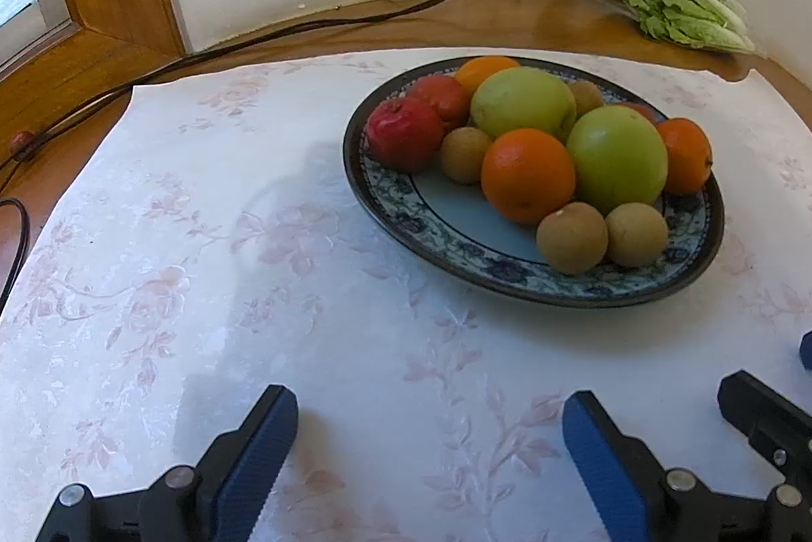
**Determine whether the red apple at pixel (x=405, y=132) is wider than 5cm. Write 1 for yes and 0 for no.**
0

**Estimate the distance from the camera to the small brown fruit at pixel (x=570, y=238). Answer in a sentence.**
By my estimate, the small brown fruit at pixel (x=570, y=238) is 13.1cm from the camera.

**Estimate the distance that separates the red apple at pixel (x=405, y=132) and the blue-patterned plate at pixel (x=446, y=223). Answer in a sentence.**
The distance from the red apple at pixel (x=405, y=132) to the blue-patterned plate at pixel (x=446, y=223) is 3.9cm.

